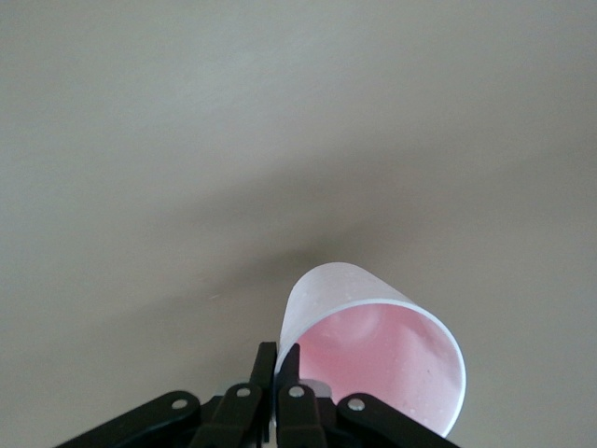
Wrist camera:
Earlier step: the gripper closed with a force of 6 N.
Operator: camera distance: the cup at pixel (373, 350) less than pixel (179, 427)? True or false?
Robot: false
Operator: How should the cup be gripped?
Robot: Gently, so it isn't crushed.
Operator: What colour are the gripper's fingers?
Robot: The gripper's fingers are black.
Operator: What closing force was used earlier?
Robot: 6 N.
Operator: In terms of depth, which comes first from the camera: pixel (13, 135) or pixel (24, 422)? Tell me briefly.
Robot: Comparing pixel (13, 135) and pixel (24, 422), the smaller distance from the camera belongs to pixel (13, 135).
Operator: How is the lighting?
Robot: Dim and soft, with faint shadows.
